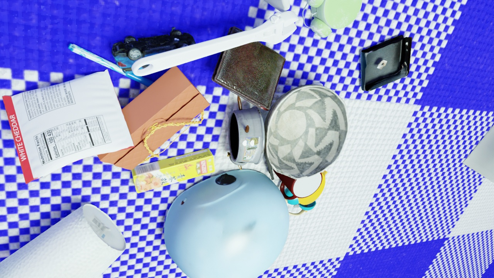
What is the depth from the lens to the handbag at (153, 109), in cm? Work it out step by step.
Edge pixels: (100, 160), (192, 84)
Physical size across the line of sight ≈ 18.9 cm
Size in pixels = √((192 - 100)² + (160 - 84)²) = 119 px
Focal length ≈ 350 px
Distance = focal length × physical size / size in pixels = 350 × 18.9 / 119 = 55.6 cm
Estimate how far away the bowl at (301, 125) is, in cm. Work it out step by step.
Edge pixels: (306, 85), (306, 176)
Physical size across the line of sight ≈ 17.3 cm
Size in pixels = 176 - 85 = 91 px
Distance = focal length × physical size / size in pixels = 350 × 17.3 / 91 = 66.5 cm
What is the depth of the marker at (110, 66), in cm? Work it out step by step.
Edge pixels: (68, 45), (150, 85)
Physical size across the line of sight ≈ 13.6 cm
Size in pixels = √((150 - 68)² + (85 - 45)²) = 91 px
Distance = focal length × physical size / size in pixels = 350 × 13.6 / 91 = 52.3 cm
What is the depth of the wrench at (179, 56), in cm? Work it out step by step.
Edge pixels: (135, 74), (298, 20)
Physical size across the line of sight ≈ 25.1 cm
Size in pixels = √((298 - 135)² + (74 - 20)²) = 172 px
Distance = focal length × physical size / size in pixels = 350 × 25.1 / 172 = 51.1 cm
